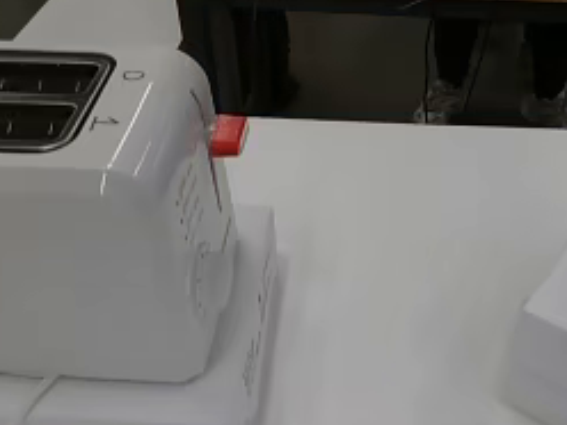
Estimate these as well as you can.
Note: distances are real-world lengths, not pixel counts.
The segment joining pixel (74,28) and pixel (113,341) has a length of 53 in.
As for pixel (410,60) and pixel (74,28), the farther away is pixel (410,60).
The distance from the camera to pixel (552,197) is 27 in.
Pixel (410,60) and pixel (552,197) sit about 68 in from each other.
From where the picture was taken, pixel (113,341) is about 17 in away.
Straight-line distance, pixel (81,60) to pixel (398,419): 13 in.
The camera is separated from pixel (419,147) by 29 in.
